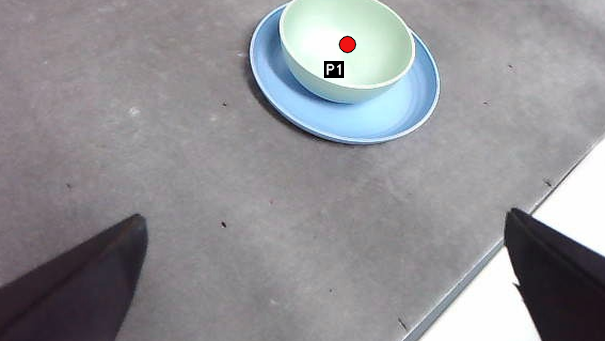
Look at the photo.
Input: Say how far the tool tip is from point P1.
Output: about 419 millimeters
